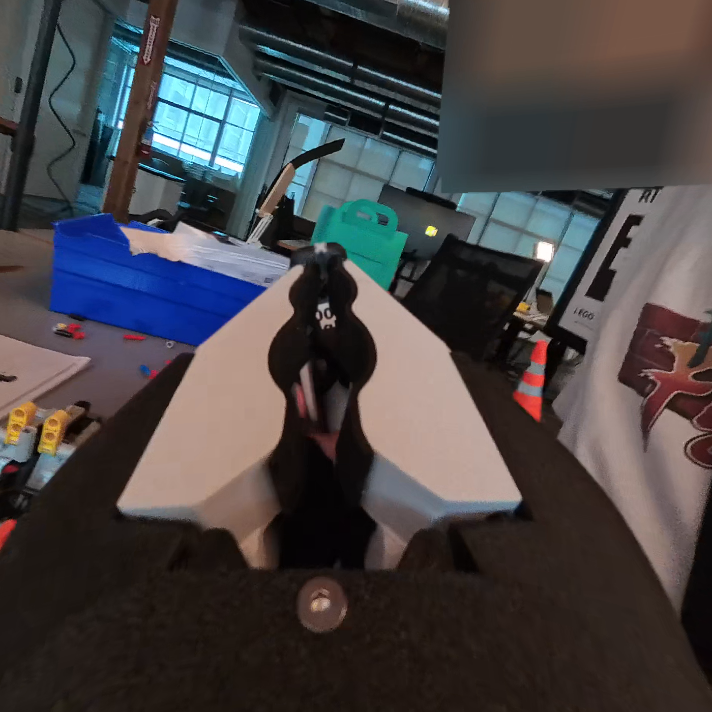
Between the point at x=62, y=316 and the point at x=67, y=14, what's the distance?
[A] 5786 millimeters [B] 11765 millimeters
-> [A]
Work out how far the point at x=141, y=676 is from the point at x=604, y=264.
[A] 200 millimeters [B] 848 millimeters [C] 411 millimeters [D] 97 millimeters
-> [B]
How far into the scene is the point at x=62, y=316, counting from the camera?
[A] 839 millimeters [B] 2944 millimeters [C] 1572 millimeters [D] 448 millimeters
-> [D]
